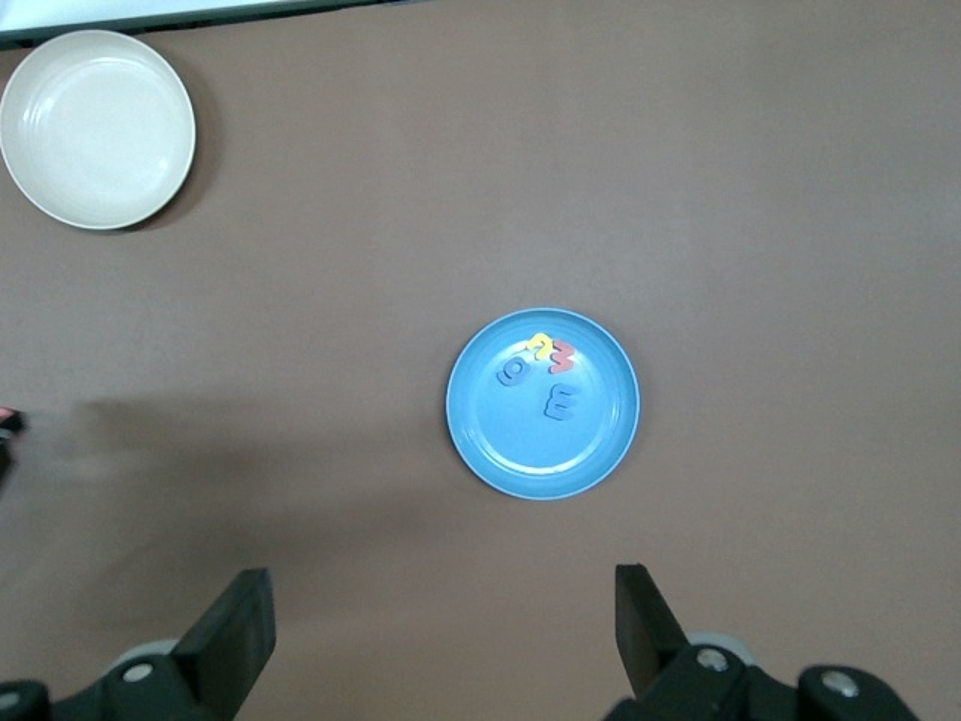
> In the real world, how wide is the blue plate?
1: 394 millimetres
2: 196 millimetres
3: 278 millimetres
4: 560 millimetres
2
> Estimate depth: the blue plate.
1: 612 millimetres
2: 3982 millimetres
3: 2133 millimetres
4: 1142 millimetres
1
